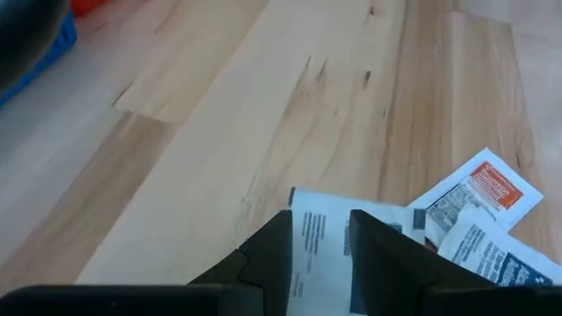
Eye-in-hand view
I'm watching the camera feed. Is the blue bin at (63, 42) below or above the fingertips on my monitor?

Above

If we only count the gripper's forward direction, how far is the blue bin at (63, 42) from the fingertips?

8.3 cm

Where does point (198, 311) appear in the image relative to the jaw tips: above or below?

Below

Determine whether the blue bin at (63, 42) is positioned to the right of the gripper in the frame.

No

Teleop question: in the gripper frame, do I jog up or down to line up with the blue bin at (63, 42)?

Up

